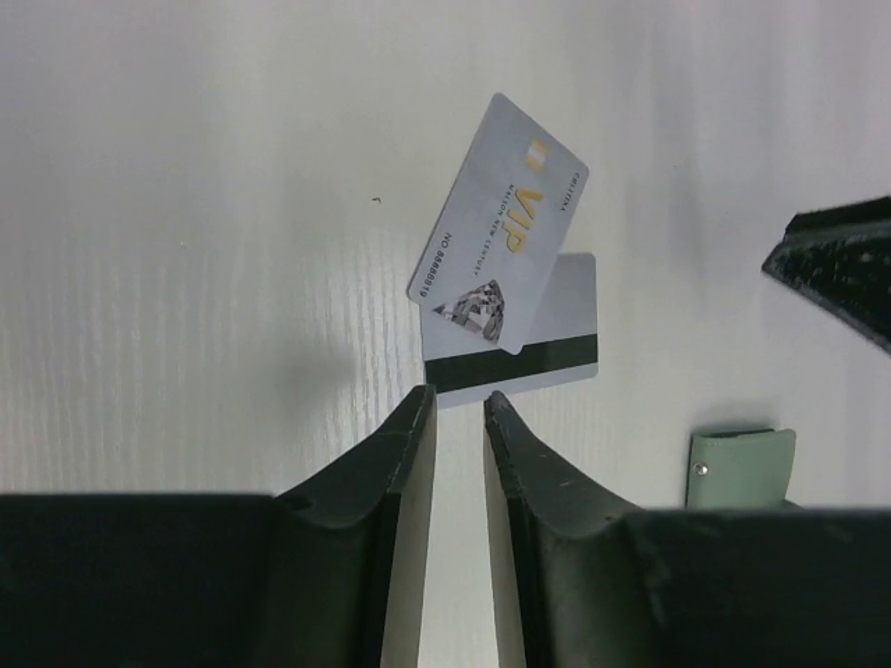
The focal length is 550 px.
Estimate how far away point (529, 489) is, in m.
0.081
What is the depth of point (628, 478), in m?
0.256
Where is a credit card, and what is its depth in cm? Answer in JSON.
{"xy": [481, 277], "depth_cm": 20.3}
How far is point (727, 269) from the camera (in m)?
0.283
